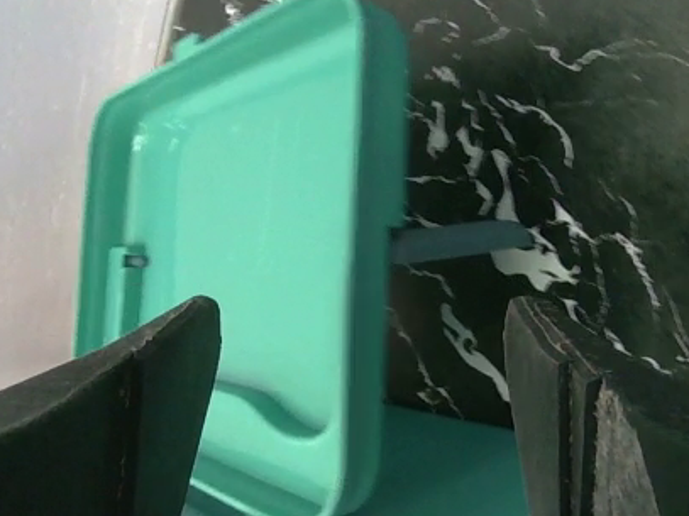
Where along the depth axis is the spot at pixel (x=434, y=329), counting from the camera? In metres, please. roughly 0.299m
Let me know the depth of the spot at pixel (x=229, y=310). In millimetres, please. roughly 268mm
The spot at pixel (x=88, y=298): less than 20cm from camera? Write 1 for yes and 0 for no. 0
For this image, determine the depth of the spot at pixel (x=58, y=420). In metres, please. roughly 0.082m
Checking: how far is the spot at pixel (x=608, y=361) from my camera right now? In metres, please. roughly 0.099m
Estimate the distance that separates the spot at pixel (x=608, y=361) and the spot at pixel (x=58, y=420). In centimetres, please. roughly 7.6cm
